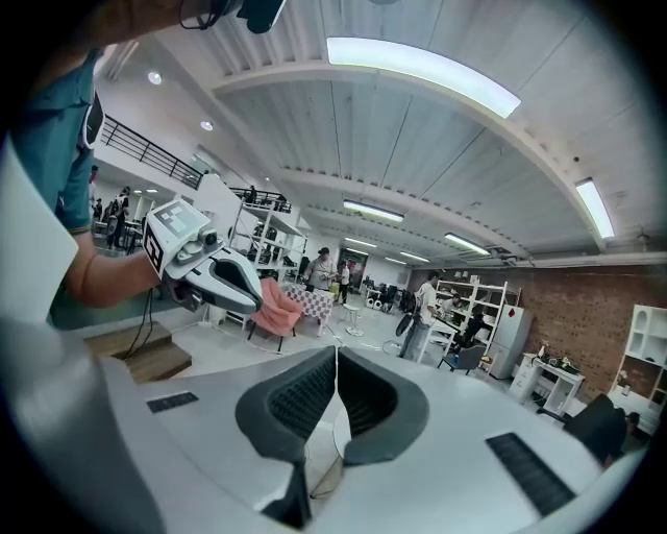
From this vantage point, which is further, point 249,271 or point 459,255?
point 459,255

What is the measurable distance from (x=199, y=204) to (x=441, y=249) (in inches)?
412.05

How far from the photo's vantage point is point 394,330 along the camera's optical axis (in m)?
4.421

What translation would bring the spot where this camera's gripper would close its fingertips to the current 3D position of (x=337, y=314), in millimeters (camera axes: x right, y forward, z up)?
(55, 4566, -1371)

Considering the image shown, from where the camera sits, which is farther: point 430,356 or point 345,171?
point 430,356

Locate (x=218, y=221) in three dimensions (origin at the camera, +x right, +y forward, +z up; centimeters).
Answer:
(-523.0, 590.5, 206.3)

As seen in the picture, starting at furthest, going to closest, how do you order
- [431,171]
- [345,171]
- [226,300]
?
[345,171] → [431,171] → [226,300]

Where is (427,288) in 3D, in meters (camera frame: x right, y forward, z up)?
(1.647, 2.557, -0.367)

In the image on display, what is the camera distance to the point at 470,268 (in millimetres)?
4729

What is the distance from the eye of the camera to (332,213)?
484.3cm

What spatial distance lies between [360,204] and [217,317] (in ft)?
10.823

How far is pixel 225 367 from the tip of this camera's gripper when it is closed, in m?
2.118

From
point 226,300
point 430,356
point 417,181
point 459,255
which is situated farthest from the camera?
point 459,255

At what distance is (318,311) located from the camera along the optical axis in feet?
9.468

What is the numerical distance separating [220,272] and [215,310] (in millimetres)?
2701

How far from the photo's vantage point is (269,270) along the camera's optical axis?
3.242m

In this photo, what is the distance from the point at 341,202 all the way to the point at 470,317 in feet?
16.002

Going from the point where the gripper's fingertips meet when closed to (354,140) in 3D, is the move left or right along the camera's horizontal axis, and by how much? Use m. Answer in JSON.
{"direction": "right", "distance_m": 0.267}

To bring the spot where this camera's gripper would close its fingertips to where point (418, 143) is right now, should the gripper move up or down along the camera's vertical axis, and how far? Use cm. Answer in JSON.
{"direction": "up", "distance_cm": 156.6}

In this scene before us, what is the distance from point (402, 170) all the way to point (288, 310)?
115.35 inches

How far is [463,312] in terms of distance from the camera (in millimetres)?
3904

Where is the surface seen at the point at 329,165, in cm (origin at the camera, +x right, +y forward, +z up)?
(-10.2, 251.2, 183.3)

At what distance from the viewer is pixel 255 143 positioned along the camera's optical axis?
1965 millimetres

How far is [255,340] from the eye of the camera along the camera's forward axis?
7.101 ft

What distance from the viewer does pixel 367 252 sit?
19.799 ft

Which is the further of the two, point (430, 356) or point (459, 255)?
point (459, 255)

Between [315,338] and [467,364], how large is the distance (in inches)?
102.49
